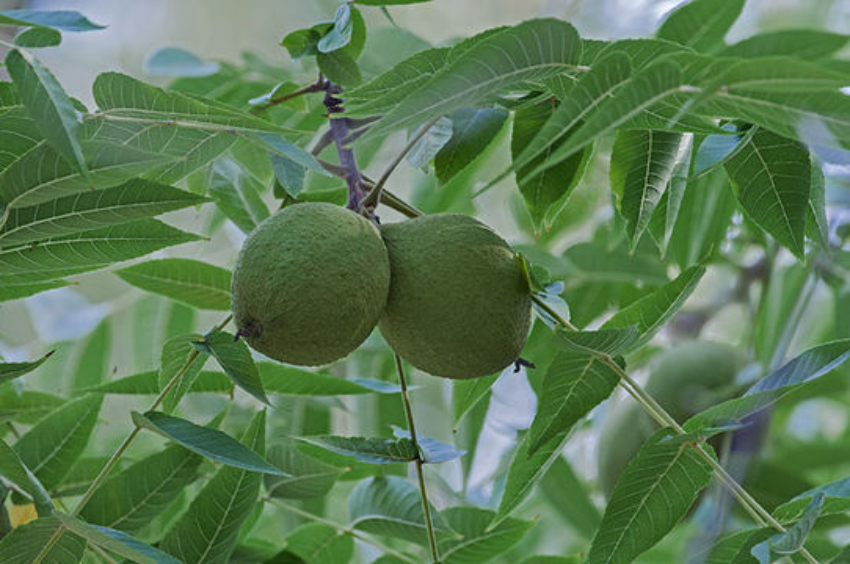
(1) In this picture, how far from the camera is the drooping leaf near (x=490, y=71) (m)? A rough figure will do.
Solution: About 0.47 m
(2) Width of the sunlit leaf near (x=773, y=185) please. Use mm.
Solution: About 27 mm
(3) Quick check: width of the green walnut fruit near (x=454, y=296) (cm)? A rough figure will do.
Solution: About 5 cm
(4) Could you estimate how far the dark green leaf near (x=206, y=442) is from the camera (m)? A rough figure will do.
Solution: About 0.50 m
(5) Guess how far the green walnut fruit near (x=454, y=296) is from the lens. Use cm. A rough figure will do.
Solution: About 52 cm
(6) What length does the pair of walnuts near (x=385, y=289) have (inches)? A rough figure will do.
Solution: About 4 in
